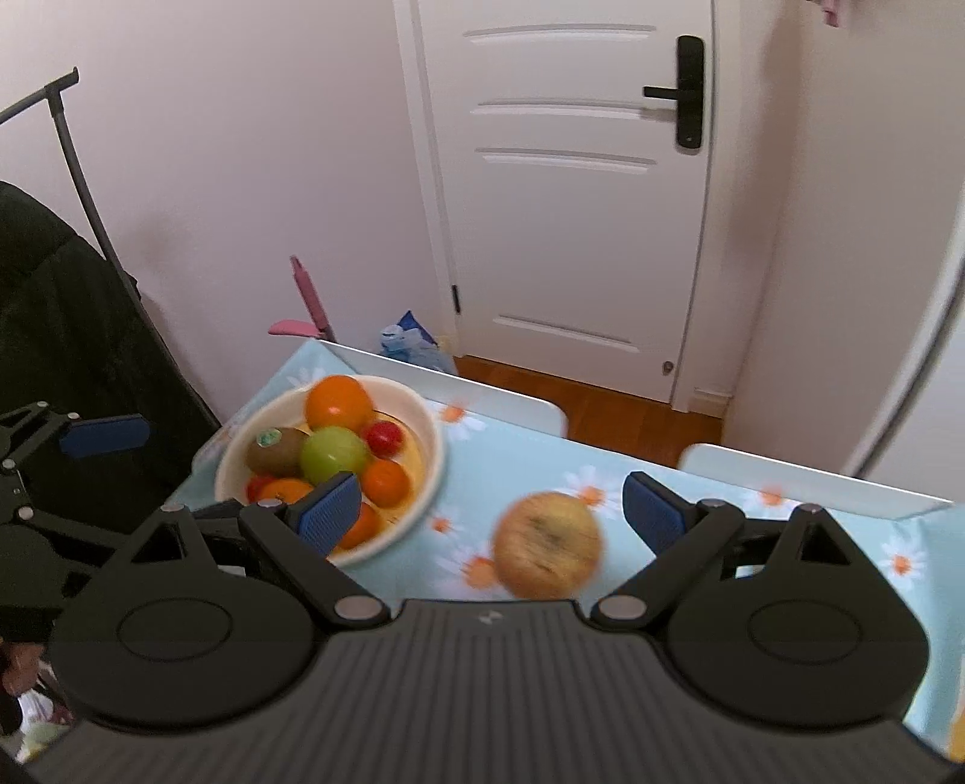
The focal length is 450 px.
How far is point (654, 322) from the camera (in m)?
1.239
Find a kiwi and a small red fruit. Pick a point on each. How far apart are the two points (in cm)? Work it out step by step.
Kiwi: at (272, 453), depth ≈ 33.9 cm
Small red fruit: at (383, 436), depth ≈ 36.0 cm
Gap across the image ≈ 9.4 cm
Depth gap = 36.0 - 33.9 = 2.1 cm
Straight-line distance = sqrt(gap across the image^2 + depth gap^2) = sqrt(9.4^2 + 2.1^2) = 9.6 cm
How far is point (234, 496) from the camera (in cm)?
32.7
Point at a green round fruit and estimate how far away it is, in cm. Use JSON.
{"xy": [333, 450], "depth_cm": 31.7}
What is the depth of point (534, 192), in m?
1.155
